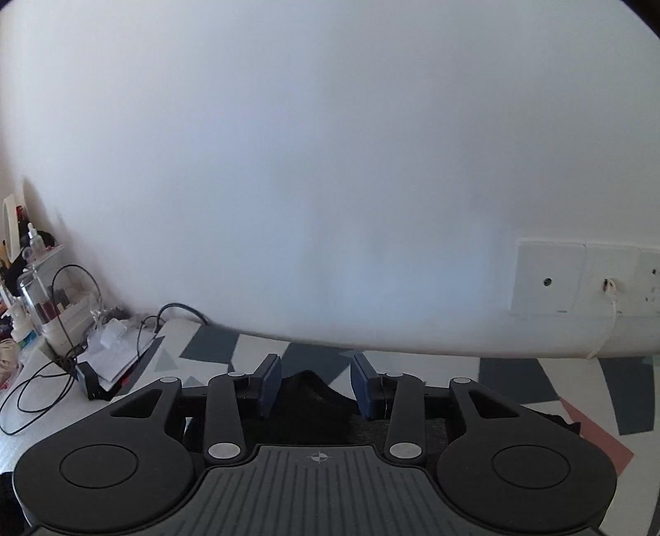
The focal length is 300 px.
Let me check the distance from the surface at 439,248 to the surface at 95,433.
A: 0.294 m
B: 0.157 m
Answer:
A: 0.294 m
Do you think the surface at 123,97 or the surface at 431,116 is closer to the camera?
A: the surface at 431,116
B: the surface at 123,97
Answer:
A: the surface at 431,116
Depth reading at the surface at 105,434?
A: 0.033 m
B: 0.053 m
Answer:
B: 0.053 m
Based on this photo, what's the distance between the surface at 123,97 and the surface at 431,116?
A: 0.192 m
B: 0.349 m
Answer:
B: 0.349 m
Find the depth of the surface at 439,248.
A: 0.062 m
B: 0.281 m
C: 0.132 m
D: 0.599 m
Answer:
B: 0.281 m
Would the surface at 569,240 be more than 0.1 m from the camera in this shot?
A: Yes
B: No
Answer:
A: Yes
